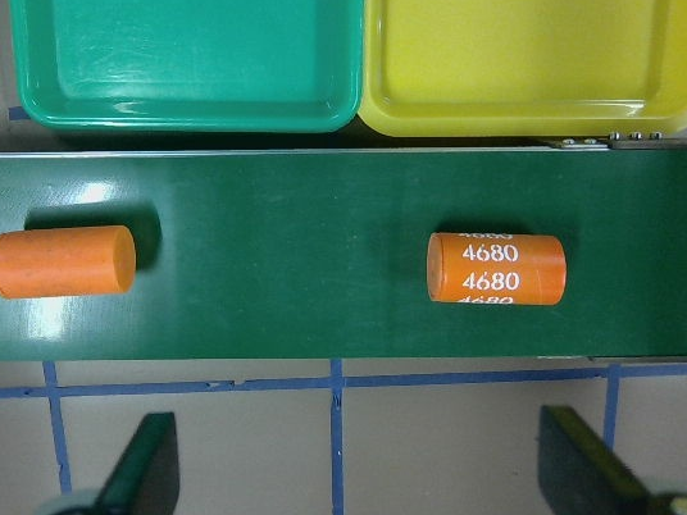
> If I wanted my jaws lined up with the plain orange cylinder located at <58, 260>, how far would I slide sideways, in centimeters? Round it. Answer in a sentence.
The sideways correction needed to align the end effector with the plain orange cylinder located at <58, 260> is 18 cm to the left.
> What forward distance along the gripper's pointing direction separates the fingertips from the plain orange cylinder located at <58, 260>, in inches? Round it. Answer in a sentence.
The approach-axis offset between the TCP and the plain orange cylinder located at <58, 260> is 9 in.
